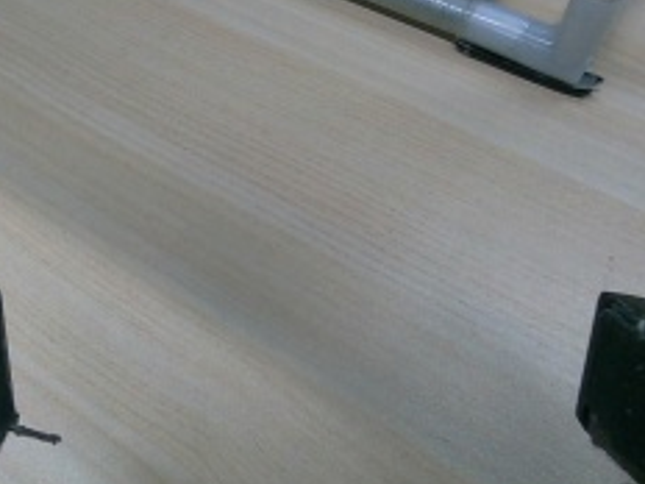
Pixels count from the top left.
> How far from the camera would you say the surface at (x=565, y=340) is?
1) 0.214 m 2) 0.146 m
2)
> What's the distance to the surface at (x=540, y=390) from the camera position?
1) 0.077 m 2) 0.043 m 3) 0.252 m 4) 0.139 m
4)
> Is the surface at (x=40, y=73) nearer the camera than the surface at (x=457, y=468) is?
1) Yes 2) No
2)
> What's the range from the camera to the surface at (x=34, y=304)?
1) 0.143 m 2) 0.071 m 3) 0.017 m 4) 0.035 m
1)
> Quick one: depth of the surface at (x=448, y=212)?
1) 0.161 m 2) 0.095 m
1)
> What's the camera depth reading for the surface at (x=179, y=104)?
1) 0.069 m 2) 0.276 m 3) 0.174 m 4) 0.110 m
3)
